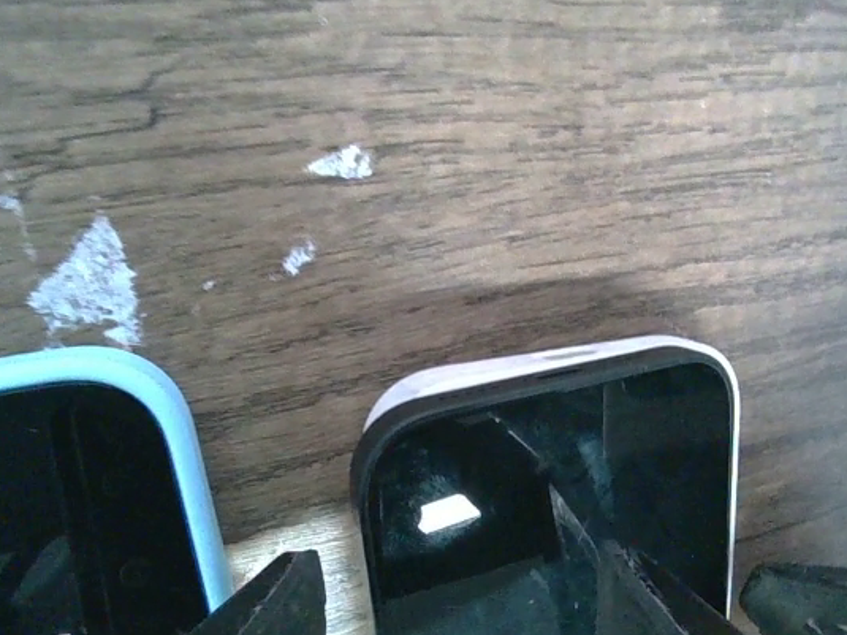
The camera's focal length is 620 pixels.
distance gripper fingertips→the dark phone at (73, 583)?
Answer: Roughly 56 millimeters
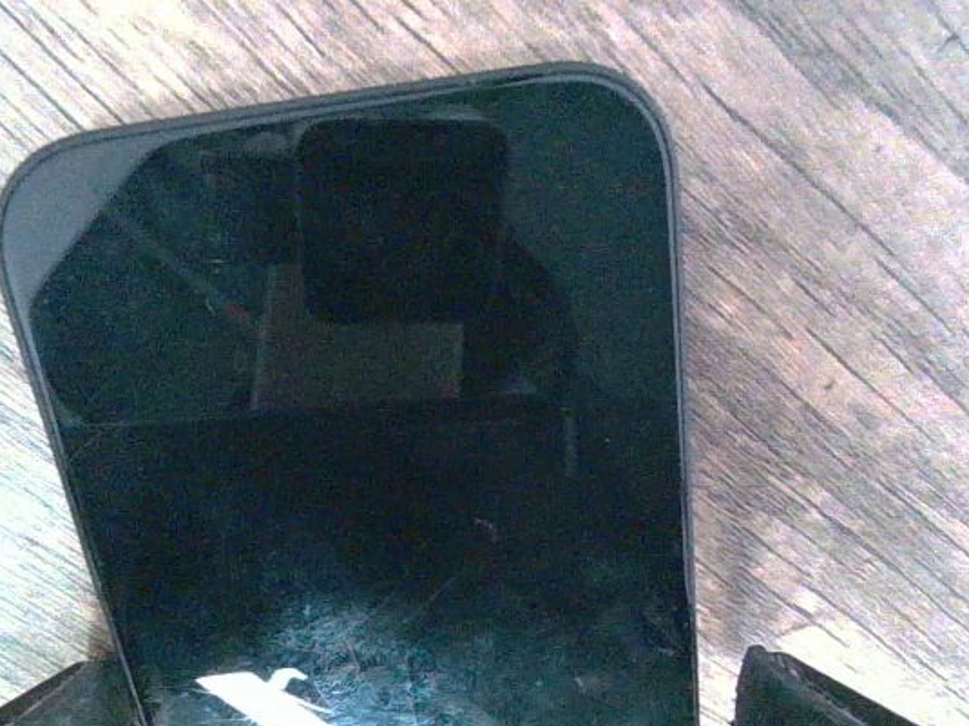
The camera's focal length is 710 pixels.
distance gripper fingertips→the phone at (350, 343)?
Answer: Roughly 49 millimeters
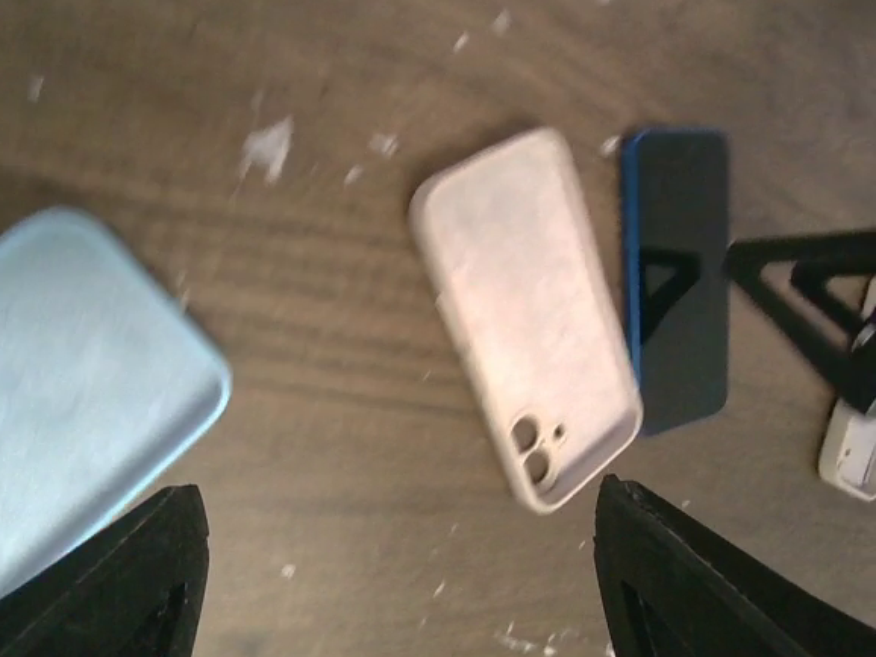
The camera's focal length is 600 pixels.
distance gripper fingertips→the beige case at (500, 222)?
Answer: Roughly 165 millimeters
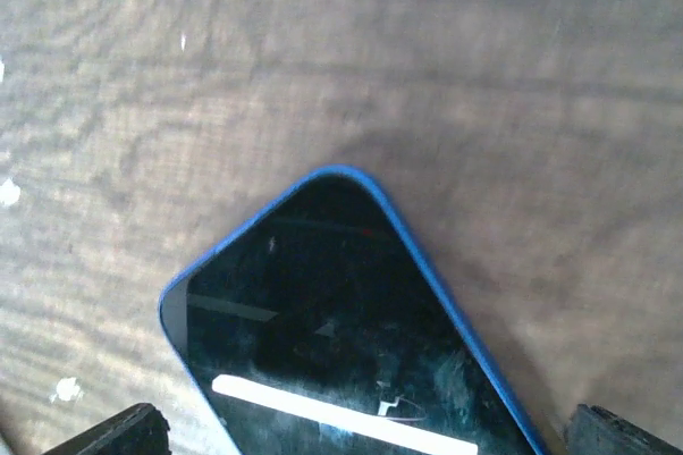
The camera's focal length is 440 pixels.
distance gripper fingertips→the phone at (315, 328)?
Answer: Roughly 27 millimeters
